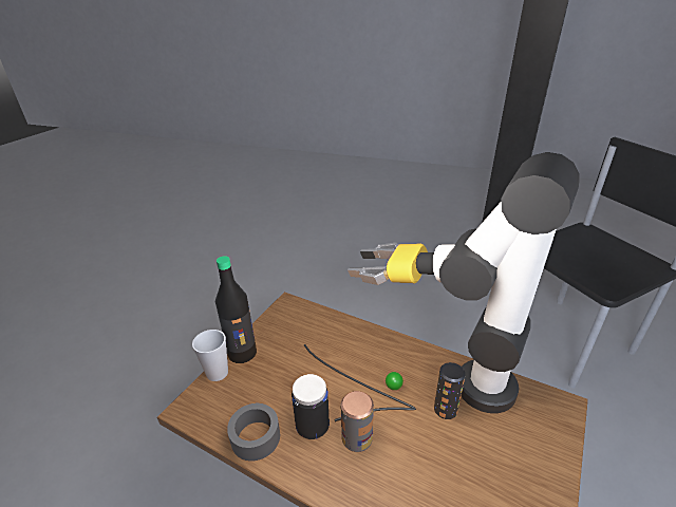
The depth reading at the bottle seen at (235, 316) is forty-one inches.
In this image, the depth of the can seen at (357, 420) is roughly thirty-three inches.
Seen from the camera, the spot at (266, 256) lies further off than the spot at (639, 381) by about thirty-two inches.
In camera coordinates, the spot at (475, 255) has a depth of thirty-two inches.
